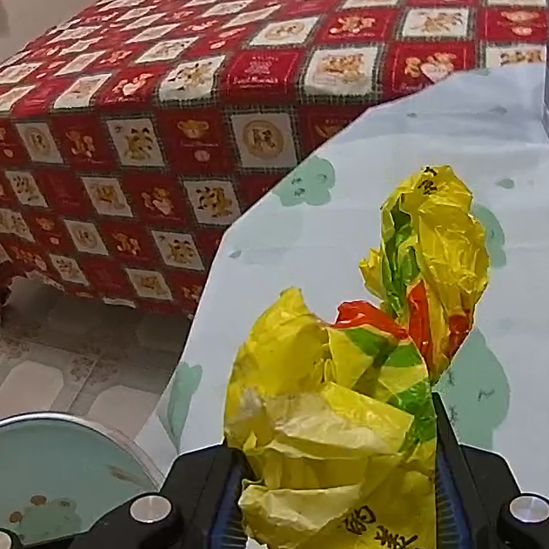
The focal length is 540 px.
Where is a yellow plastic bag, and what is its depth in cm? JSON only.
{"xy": [330, 410], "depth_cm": 8.5}
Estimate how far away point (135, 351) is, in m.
1.104
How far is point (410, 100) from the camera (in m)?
0.425
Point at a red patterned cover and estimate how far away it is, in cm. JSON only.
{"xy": [98, 166], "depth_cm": 72.5}
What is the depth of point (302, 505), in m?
0.083
